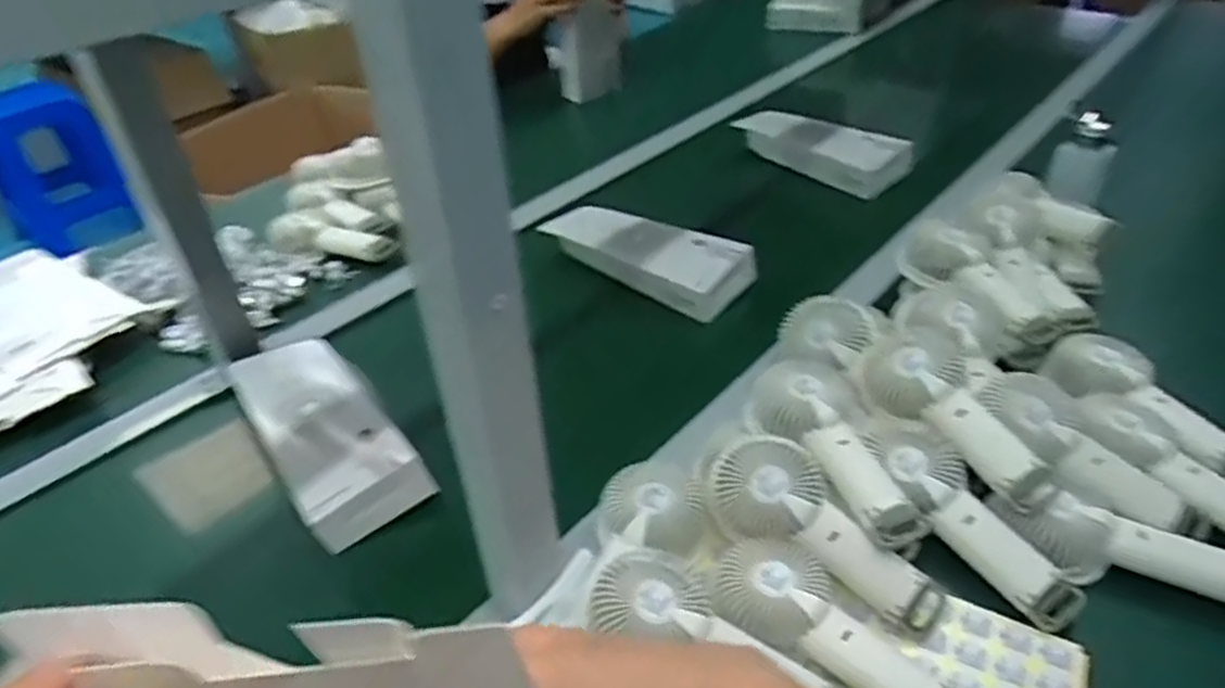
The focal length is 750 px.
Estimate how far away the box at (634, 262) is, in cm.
90.7
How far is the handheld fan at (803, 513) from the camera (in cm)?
57.3
